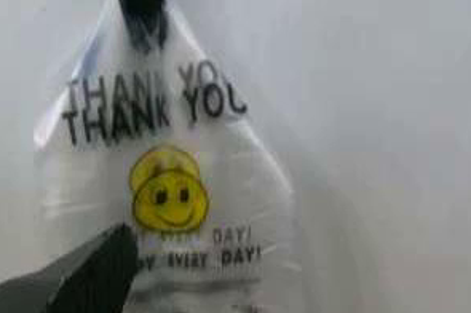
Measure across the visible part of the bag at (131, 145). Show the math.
Real size: about 25.1 cm
Edge pixels: (40, 187), (240, 96)
Apparent size = sqrt((240 - 40)^2 + (187 - 96)^2) = 220 px
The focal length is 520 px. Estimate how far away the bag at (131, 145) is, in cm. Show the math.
Depth = focal length * real size / apparent size = 520 * 25.1 / 220 = 59.3 cm
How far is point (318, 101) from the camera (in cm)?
63.0
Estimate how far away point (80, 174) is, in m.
0.608
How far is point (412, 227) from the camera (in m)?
0.661
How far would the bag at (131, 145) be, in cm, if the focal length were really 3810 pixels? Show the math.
Depth = focal length * real size / apparent size = 3810 * 25.1 / 220 = 434.7 cm
